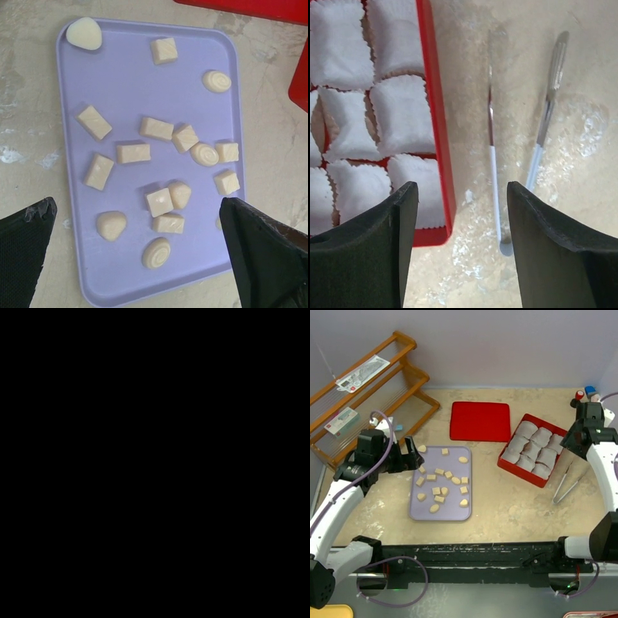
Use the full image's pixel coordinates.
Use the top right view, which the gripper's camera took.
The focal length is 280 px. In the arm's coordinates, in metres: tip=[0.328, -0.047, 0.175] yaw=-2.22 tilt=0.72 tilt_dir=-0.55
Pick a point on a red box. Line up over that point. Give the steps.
Red box: pixel (435, 128)
Going straight down, the gripper lands at: (476, 145)
Gap right in the picture ≈ -0.034 m
Gap up in the picture ≈ 0.023 m
Picture right, in the arm's axes = (cos(yaw), sin(yaw)) = (cos(-2.22), sin(-2.22)) = (-0.605, -0.797)
Picture up, in the arm's axes = (-sin(yaw), cos(yaw)) = (0.797, -0.605)
Move = gap right * picture right + gap up * picture up = -0.034 * (-0.605, -0.797) + 0.023 * (0.797, -0.605) = (0.039, 0.013) m
Goal = tip + move = (0.328, -0.047) + (0.039, 0.013) = (0.367, -0.034) m
Distance to move = sqrt(0.039^2 + 0.013^2) = 0.041 m
Lined up before the move (within 0.02 m)? 0.041 >= 0.02, so no
